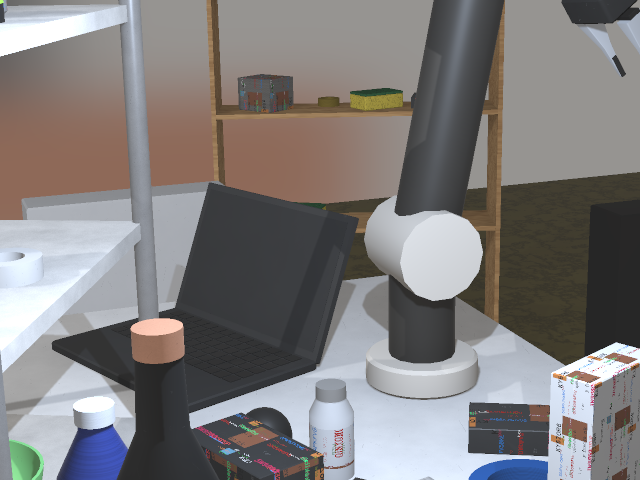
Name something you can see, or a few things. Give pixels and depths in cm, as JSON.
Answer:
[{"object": "bottle", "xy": [333, 429], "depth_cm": 110.3}, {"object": "box", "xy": [508, 429], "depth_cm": 116.4}]

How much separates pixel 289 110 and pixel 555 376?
77.81 inches

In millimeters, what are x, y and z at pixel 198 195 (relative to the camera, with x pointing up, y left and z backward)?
(93, 254, -2400)

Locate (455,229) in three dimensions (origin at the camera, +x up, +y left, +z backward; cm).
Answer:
(1.2, -15.1, -127.7)

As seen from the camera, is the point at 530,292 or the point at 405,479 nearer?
the point at 405,479

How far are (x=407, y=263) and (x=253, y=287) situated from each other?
0.308 meters

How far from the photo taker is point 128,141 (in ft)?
3.782

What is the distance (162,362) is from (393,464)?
55.4 centimetres

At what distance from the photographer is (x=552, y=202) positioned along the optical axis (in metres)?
5.671

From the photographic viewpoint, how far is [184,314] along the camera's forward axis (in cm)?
158.6

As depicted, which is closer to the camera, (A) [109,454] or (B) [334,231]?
(A) [109,454]

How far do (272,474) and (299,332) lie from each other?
1.557 feet

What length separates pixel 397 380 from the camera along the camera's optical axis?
1.311m

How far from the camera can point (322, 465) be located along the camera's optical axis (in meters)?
1.002

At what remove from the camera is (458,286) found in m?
1.296

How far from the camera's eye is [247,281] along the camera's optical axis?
1522 millimetres

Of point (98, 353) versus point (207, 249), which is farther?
point (207, 249)

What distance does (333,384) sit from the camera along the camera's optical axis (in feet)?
3.655
